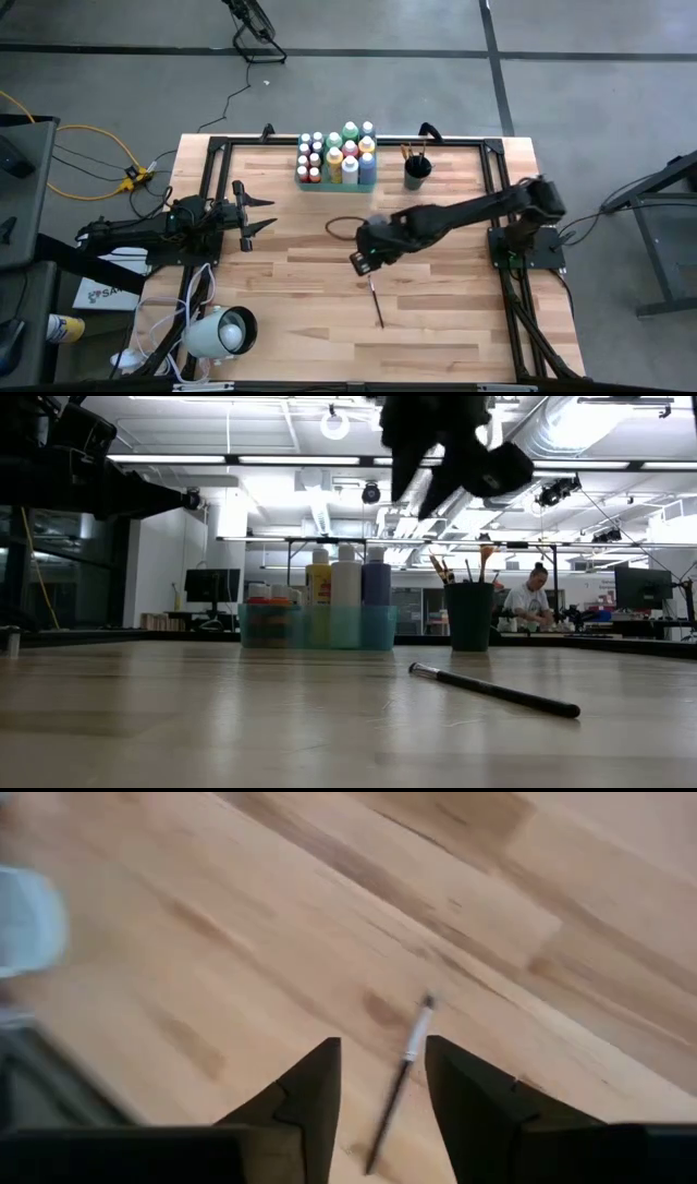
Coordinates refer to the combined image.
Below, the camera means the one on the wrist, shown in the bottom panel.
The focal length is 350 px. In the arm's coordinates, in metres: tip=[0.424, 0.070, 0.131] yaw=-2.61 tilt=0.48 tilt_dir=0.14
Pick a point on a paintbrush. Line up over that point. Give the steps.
Paintbrush: at (398, 1085)
Where the gripper would land: (462, 982)
Error right in the picture ≈ -0.040 m
Error up in the picture ≈ -0.078 m
Picture right, in the arm's axes = (cos(yaw), sin(yaw)) = (cos(-2.61), sin(-2.61)) = (-0.862, -0.507)
Picture up, in the arm's axes = (-sin(yaw), cos(yaw)) = (0.507, -0.862)
Move = error right * picture right + error up * picture up = -0.040 * (-0.862, -0.507) + (-0.078) * (0.507, -0.862) = (-0.005, 0.088) m
Target = tip + move = (0.424, 0.070) + (-0.005, 0.088) = (0.419, 0.158) m
Distance to move = sqrt((-0.005)^2 + 0.088^2) = 0.088 m
Lined up before moving (within 0.02 m)? 0.088 >= 0.02, so no
